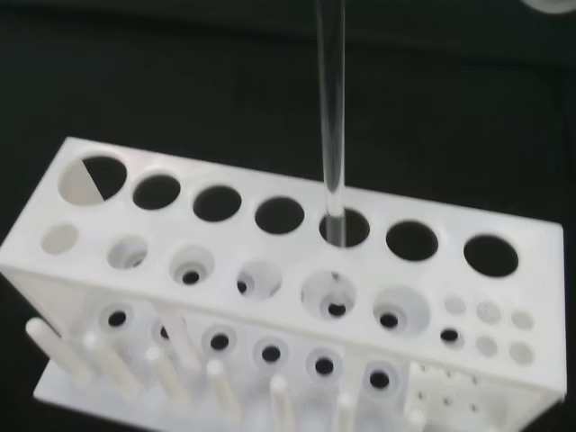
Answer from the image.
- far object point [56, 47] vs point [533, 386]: point [56, 47]
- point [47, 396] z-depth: 28.1 cm
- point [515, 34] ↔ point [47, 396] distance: 40.7 cm
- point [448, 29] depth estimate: 43.7 cm
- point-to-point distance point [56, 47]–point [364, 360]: 35.9 cm
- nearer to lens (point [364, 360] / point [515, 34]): point [364, 360]
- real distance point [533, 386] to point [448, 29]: 32.2 cm
